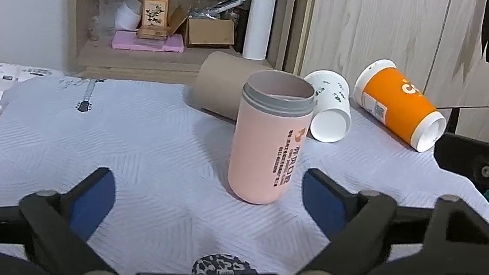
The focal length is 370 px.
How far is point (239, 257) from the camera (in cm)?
26.8
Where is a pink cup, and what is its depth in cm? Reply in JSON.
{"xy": [269, 140], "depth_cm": 28.7}
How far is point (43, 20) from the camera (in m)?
1.076
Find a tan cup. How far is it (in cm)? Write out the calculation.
Location: (223, 89)
Edges: (217, 114), (239, 56)
Apparent span = sqrt((239 - 217)^2 + (114 - 56)^2) = 62 px
True span: about 7.5 cm
Depth = focal length * true span / apparent span = 370 * 7.5 / 62 = 44.8 cm
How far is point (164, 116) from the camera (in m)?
0.452
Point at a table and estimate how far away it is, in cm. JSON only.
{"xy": [126, 157], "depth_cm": 37.0}
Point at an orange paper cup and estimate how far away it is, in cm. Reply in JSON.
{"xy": [397, 107], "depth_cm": 45.4}
